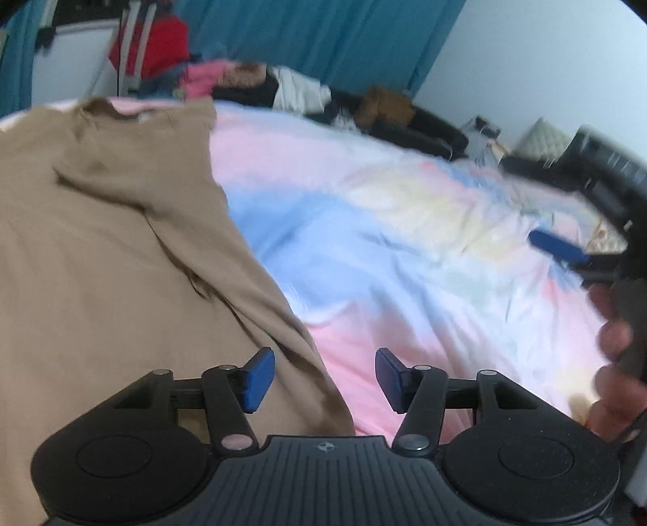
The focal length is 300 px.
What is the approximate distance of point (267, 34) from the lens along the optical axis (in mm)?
1151

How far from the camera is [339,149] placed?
1.829 ft

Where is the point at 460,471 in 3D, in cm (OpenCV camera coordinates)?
(2.7, 3.8, 4.8)

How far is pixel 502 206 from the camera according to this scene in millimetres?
717

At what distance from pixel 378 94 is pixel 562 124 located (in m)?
1.04

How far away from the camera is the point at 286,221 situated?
33.1 cm

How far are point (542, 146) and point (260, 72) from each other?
1325mm

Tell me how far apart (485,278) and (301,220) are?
298 millimetres

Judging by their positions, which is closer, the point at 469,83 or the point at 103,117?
the point at 103,117

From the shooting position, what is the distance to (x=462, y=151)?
5.028 feet

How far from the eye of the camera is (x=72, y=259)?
166 mm

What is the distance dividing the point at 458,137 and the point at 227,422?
1835 millimetres

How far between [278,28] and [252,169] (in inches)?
55.20

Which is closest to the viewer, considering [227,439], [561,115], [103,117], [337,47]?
[227,439]

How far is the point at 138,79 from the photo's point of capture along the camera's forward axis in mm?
827

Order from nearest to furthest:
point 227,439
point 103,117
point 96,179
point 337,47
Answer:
point 227,439, point 96,179, point 103,117, point 337,47

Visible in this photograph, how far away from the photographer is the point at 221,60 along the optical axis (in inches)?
42.97

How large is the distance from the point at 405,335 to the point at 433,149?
51.19 inches

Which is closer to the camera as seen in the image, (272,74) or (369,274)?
(369,274)

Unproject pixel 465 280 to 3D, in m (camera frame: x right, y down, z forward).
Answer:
(0.195, -0.001, 0.395)

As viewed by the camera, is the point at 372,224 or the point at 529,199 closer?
the point at 372,224

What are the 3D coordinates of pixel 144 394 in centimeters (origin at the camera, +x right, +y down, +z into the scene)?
(-5.8, 3.6, 7.9)

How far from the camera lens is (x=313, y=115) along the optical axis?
1106 mm
